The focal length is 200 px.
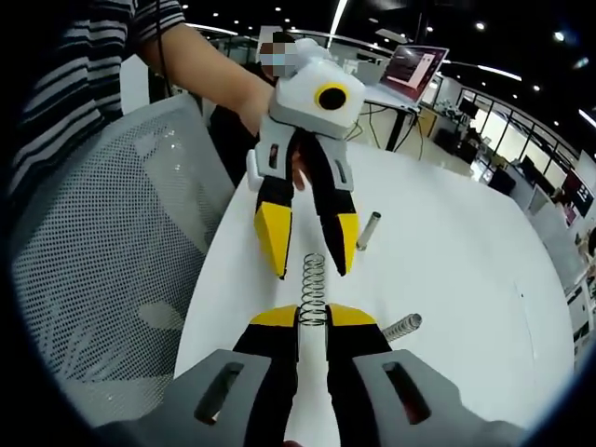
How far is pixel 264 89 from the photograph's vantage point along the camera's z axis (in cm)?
18.9

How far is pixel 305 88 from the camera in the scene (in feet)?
0.419

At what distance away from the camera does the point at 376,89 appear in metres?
0.598

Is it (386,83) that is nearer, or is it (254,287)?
(254,287)

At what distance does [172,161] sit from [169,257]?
11.1 centimetres

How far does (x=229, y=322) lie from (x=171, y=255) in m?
0.099

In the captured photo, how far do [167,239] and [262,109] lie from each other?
0.176 metres

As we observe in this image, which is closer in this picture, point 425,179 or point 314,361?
point 314,361

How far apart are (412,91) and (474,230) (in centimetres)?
44.5

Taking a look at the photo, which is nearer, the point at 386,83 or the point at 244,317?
the point at 244,317

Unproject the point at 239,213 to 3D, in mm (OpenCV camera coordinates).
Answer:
(-91, -9, 263)

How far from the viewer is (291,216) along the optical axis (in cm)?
13.3

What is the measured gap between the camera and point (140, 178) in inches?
5.73

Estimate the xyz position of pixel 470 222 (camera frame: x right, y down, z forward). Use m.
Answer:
(0.394, 0.004, 0.349)

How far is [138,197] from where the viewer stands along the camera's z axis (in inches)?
5.69

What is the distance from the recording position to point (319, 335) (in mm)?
164

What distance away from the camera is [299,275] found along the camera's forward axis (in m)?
0.210
